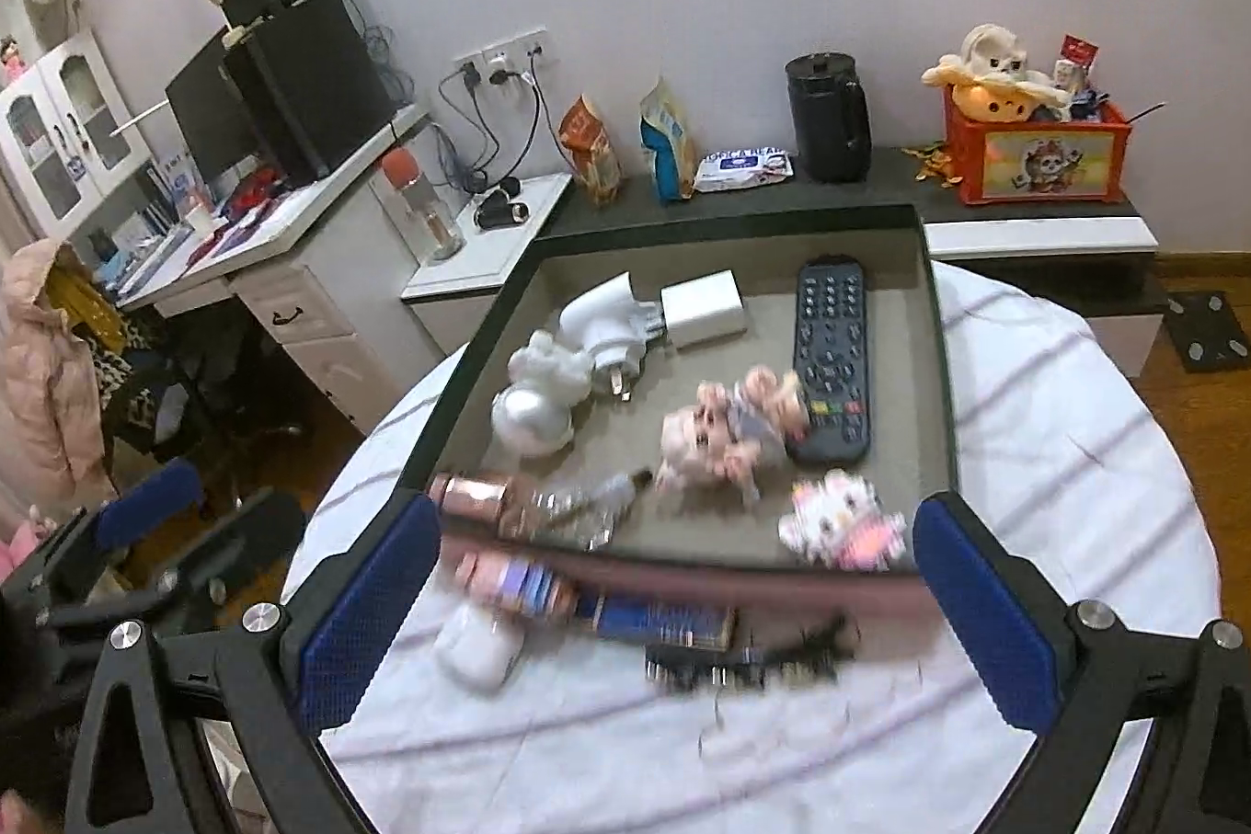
If I flick the remote sideways toward whichever left-or-right border of the image is farthest, does it go left or right?
left
After a vertical flip of this frame, where would the remote appear: left or right?
right
